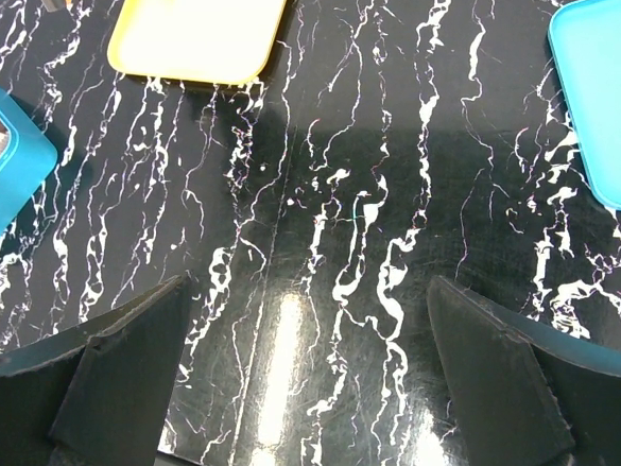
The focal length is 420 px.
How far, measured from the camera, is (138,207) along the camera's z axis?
46.3 centimetres

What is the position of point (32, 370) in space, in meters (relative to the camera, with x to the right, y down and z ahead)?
(-0.047, 0.023, 0.069)

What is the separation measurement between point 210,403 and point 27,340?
250mm

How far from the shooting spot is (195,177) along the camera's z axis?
0.45m

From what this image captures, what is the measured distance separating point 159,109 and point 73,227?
172 mm

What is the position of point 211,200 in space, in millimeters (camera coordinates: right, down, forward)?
(-103, -34, 435)

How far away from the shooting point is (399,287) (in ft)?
1.18

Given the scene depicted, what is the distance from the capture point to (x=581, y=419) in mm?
64

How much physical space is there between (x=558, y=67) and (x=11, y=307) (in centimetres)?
62.9

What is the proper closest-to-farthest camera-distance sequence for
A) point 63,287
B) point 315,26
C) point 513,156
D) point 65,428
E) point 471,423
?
point 65,428 < point 471,423 < point 513,156 < point 315,26 < point 63,287

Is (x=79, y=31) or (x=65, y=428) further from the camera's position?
(x=79, y=31)

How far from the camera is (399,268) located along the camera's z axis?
0.36 meters

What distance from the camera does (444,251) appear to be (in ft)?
1.16

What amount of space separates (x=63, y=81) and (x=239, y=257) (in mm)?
363

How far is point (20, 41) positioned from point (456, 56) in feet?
1.95

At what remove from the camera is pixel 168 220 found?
0.45 metres

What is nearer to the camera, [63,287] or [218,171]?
[218,171]

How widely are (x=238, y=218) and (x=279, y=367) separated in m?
0.15

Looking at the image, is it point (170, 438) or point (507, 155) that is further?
point (170, 438)

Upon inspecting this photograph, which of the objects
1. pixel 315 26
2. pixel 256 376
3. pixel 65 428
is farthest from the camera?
pixel 315 26

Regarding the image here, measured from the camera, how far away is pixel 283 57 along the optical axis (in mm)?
443

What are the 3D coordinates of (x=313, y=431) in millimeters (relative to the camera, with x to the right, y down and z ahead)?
(3, 172, 357)

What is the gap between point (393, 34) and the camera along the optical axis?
16.11 inches
